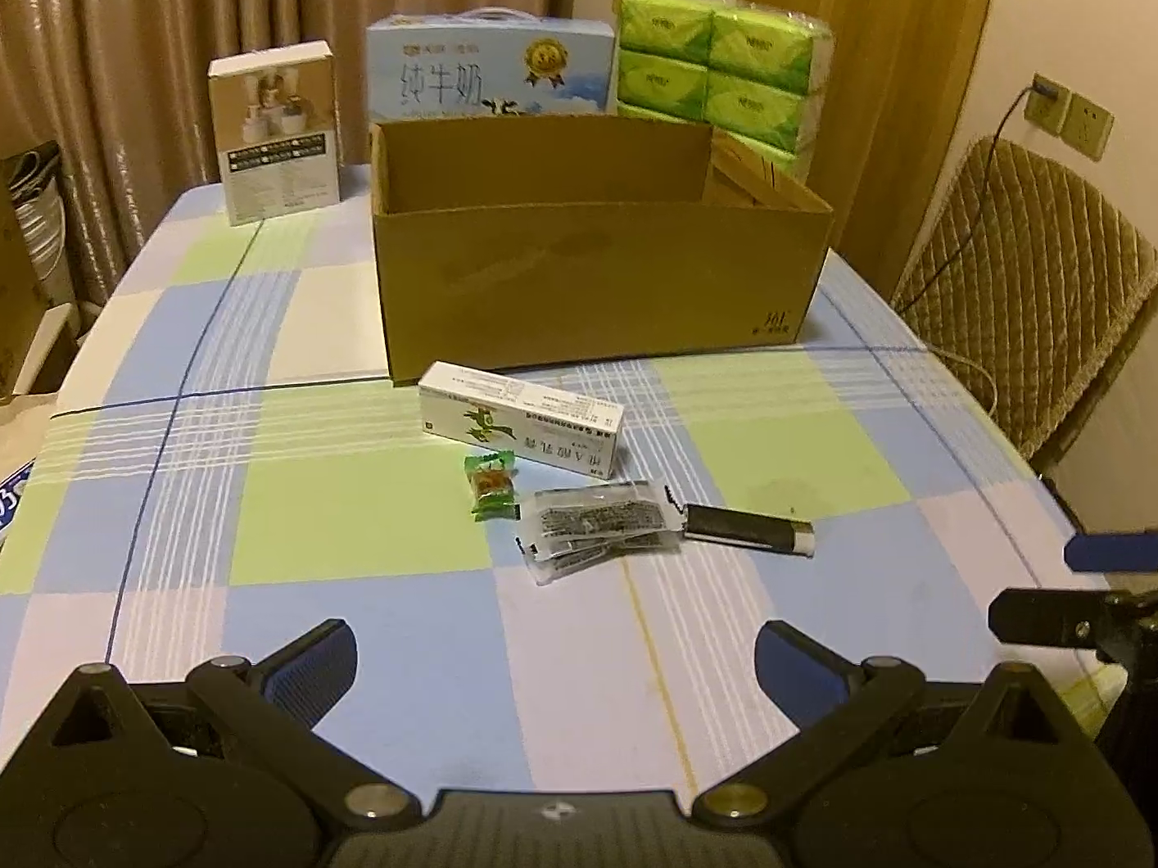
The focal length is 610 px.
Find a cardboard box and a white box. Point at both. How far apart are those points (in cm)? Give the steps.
Cardboard box: at (270, 98), depth: about 48.8 cm
White box: at (557, 427), depth: about 35.8 cm
Difference in the image plane: about 46.4 cm
Depth difference = 48.8 - 35.8 = 13.0 cm
Straight-line distance = sqrt(difference in the image plane^2 + depth difference^2) = sqrt(46.4^2 + 13.0^2) = 48.2 cm
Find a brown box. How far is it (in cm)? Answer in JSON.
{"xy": [530, 239], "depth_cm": 35.7}
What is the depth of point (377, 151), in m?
0.404
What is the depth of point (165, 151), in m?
1.200
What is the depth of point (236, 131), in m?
0.496
